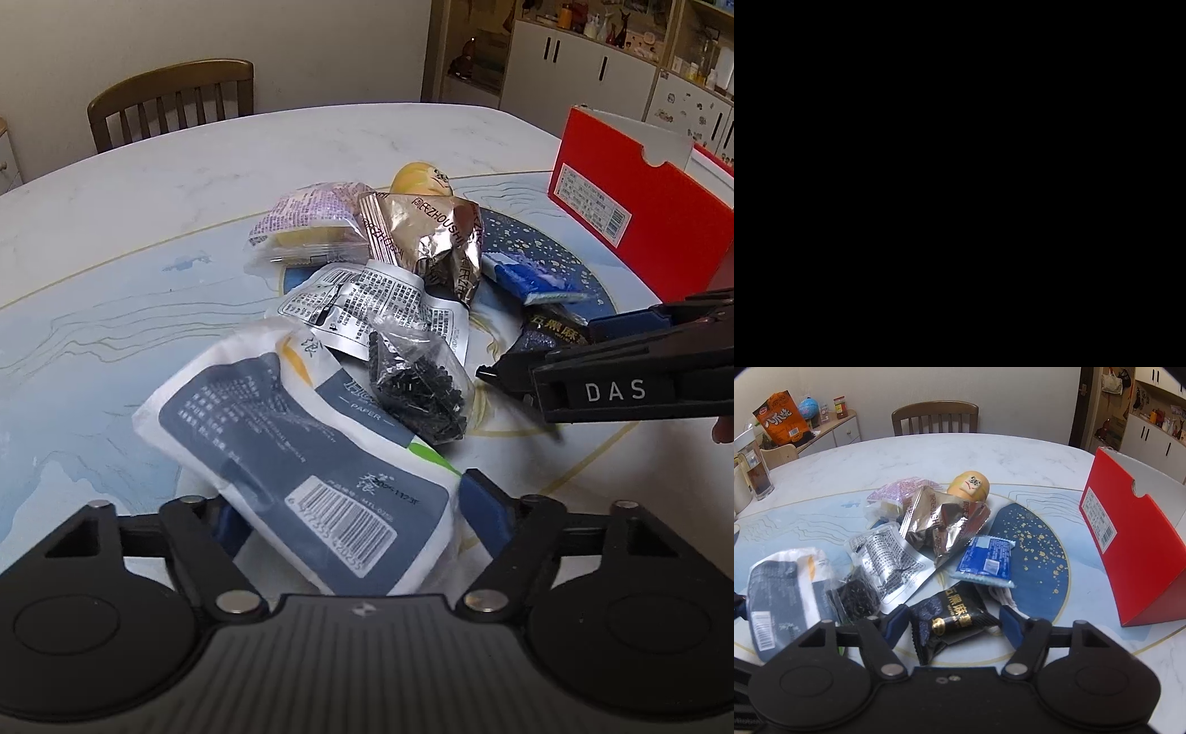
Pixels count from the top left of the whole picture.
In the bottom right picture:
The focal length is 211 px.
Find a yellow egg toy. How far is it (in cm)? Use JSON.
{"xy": [971, 485], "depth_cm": 23.5}
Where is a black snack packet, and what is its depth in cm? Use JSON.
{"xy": [949, 618], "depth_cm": 13.6}
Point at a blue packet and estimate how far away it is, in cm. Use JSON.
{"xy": [986, 562], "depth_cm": 18.4}
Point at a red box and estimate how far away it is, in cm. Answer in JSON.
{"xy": [1129, 550], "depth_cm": 16.3}
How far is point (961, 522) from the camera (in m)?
0.20
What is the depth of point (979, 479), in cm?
24.4
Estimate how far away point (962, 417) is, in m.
0.95
